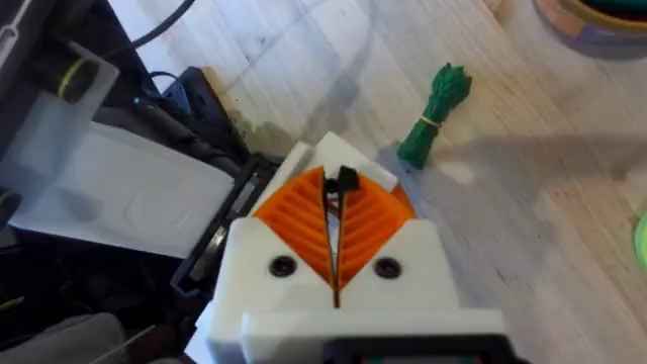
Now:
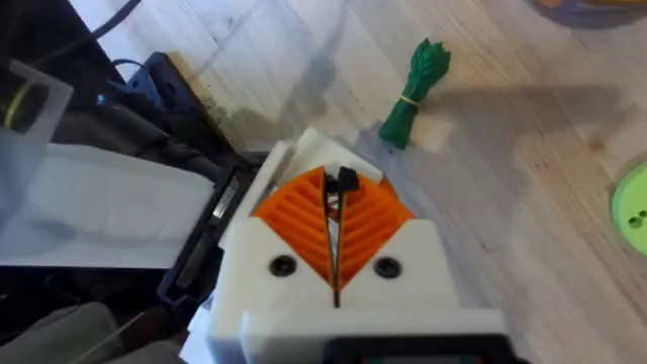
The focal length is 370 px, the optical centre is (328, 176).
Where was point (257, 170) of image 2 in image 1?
[275, 170]
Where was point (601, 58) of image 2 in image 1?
[623, 89]
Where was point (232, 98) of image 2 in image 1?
[257, 113]
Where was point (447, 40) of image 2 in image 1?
[468, 65]
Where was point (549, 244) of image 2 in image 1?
[568, 274]
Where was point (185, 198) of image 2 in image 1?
[206, 190]
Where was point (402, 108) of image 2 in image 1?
[422, 128]
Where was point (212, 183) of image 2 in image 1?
[232, 179]
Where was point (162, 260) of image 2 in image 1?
[178, 249]
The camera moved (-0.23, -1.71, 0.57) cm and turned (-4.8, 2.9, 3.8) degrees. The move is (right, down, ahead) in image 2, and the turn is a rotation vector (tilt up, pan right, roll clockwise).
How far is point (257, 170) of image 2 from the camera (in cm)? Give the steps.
In image 1: (275, 170)
Lens distortion: small
With the camera's turn undone = (275, 170) rotated by (4.8, -2.9, -3.8) degrees = (254, 143)
Parallax in y = 143 - 170 = -27 px
Pixels from centre = 143 - 176 = -33 px
Depth = (focal length * move down - pixels from centre * move ahead) / parallax = (370 * (-1.71) - (-33) * 0.57) / (-27) = (-632.7 - (-18.81)) / (-27) = -613.89 / (-27) = 22.7 cm
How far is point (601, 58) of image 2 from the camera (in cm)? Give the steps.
In image 1: (623, 89)
Lens distortion: small
With the camera's turn undone = (623, 89) rotated by (4.8, -2.9, -3.8) degrees = (593, 41)
Parallax in y = 41 - 58 = -17 px
Pixels from centre = 41 - 176 = -135 px
Depth = (focal length * move down - pixels from centre * move ahead) / parallax = (370 * (-1.71) - (-135) * 0.57) / (-17) = (-632.7 - (-76.95)) / (-17) = -555.75 / (-17) = 32.7 cm
